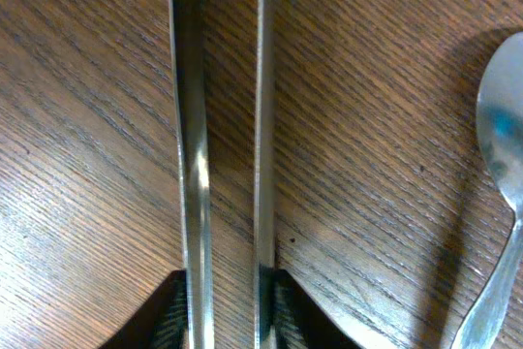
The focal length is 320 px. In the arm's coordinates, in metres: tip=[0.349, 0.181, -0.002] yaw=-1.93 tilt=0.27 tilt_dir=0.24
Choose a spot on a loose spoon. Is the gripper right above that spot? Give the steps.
Loose spoon: pixel (512, 145)
Where the gripper would land: (234, 272)
Offset right in the picture ~ 0.071 m
Offset up in the picture ~ 0.044 m
Picture right, in the arm's axes = (cos(yaw), sin(yaw)) = (cos(-1.93), sin(-1.93)) = (-0.352, -0.936)
Picture up, in the arm's axes = (-sin(yaw), cos(yaw)) = (0.936, -0.352)
Move = offset right * picture right + offset up * picture up = 0.071 * (-0.352, -0.936) + 0.044 * (0.936, -0.352) = (0.016, -0.082) m
New position = tip + move = (0.349, 0.181) + (0.016, -0.082) = (0.365, 0.099) m
Length of the move = sqrt(0.016**2 + (-0.082)**2) = 0.084 m
Lined up (within 0.02 m)? 0.084 >= 0.02, so no
